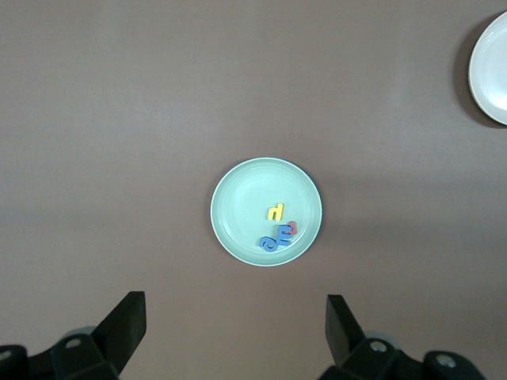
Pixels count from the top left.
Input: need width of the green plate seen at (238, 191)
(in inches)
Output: 7.9
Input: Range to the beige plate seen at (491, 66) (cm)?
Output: 53.4
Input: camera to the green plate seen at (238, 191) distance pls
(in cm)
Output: 56.9
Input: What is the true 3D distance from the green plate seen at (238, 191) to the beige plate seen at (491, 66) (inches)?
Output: 19.5
